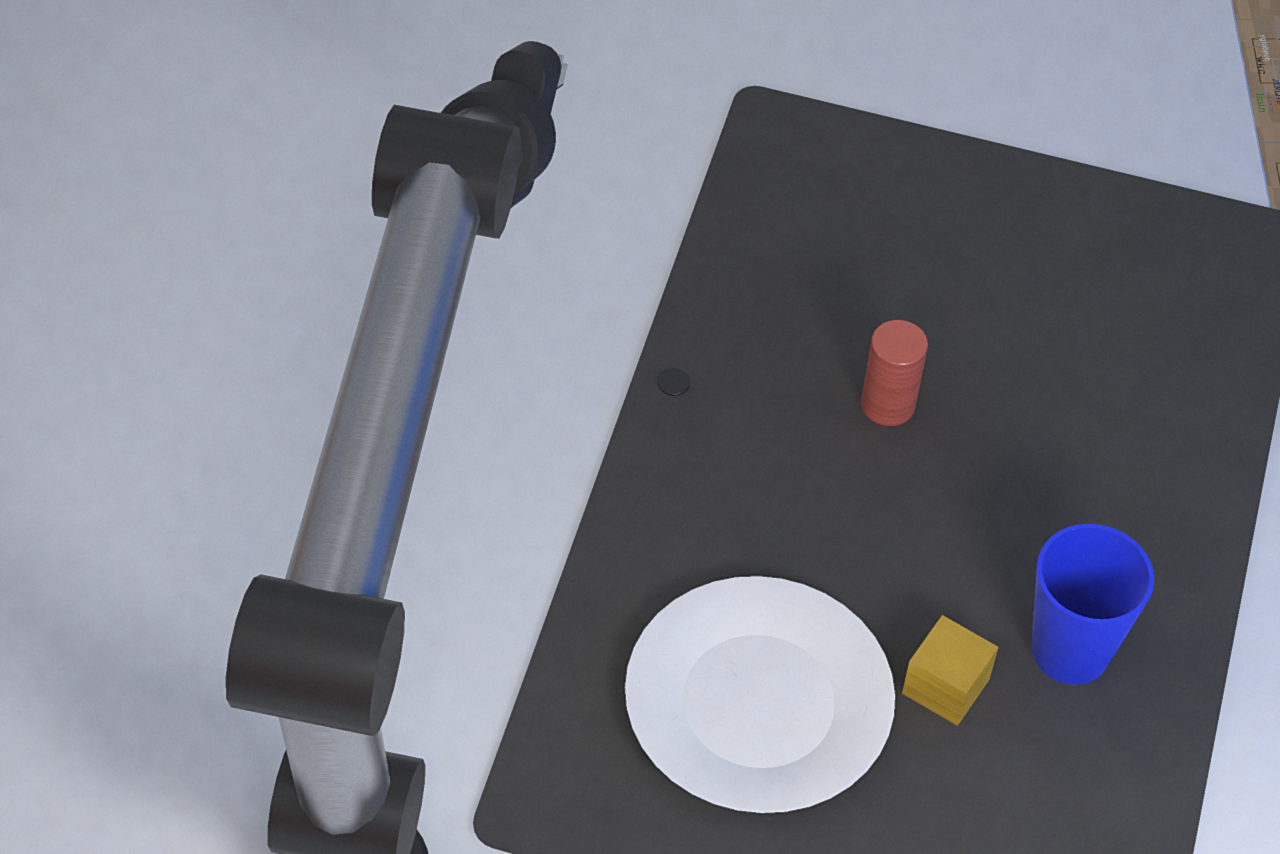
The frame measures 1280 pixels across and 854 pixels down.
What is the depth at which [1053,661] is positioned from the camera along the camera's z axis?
5.784 ft

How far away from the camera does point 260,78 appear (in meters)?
2.062

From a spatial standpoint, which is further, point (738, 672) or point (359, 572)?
point (738, 672)

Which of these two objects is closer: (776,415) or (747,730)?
(747,730)

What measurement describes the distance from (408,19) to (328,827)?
0.773m

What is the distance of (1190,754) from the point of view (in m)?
1.755

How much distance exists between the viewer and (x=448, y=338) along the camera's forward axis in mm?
1562

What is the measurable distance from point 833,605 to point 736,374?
0.206 meters

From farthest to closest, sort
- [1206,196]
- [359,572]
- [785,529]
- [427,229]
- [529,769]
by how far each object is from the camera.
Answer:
[1206,196]
[785,529]
[529,769]
[427,229]
[359,572]

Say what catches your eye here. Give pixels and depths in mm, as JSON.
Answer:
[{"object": "cylinder", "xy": [894, 372], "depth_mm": 1843}, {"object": "cup", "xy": [1088, 588], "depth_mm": 1782}]

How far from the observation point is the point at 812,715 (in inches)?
69.17

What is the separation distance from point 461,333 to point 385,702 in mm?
554

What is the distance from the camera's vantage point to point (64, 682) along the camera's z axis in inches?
69.26

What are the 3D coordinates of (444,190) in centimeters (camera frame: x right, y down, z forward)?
(-11.5, -13.9, 161.1)

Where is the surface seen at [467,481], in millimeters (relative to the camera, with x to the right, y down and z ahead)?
(-117, 37, 1859)

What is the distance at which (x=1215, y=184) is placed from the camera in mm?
2035

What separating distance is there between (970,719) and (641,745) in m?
0.216

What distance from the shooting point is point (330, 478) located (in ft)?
4.788
